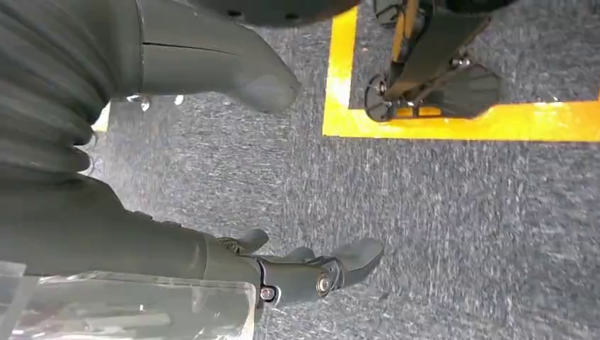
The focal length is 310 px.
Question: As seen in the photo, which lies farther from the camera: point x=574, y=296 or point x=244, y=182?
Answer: point x=244, y=182

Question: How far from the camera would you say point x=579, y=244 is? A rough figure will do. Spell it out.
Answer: eighteen inches

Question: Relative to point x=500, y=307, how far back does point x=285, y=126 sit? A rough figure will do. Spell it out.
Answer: ten inches

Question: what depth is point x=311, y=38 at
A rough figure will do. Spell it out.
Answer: twenty-nine inches

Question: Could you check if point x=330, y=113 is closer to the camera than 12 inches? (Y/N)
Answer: N

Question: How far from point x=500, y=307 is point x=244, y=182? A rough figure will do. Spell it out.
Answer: twenty-four inches

